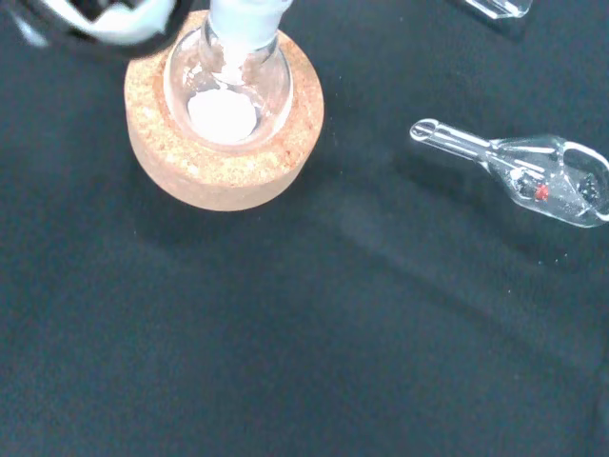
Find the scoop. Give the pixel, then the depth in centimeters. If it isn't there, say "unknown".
(524, 172), 27.1 cm
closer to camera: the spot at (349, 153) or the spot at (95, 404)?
The spot at (95, 404).
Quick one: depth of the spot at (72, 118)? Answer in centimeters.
Roughly 24.1 cm.
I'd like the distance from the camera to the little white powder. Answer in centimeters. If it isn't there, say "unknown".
Roughly 22.4 cm.
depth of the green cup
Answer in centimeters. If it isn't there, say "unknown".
unknown
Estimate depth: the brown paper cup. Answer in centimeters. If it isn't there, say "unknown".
unknown
